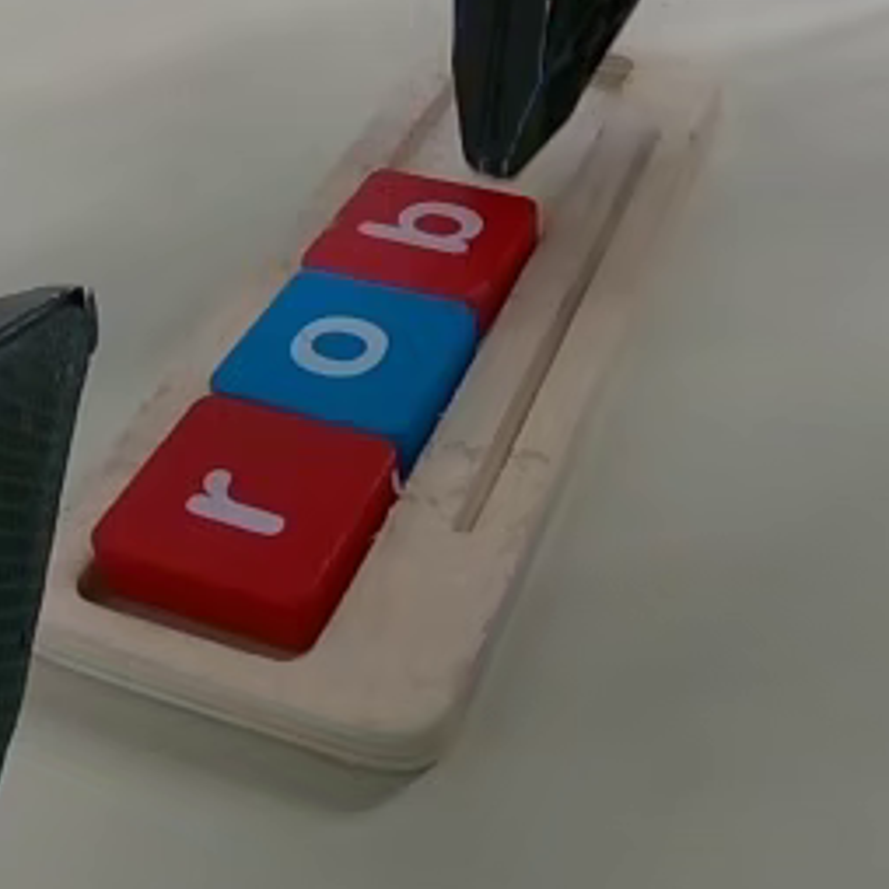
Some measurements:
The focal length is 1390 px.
**Question:** Estimate the camera's range to the blue block at 351,355.
**Answer:** 20.6 centimetres.

**Question:** Estimate the red block at 243,530's real width, not how big it looks in the image.
**Answer:** 3.3 centimetres.

**Question:** The red block at 243,530 — depth?
**Answer:** 17.7 centimetres.

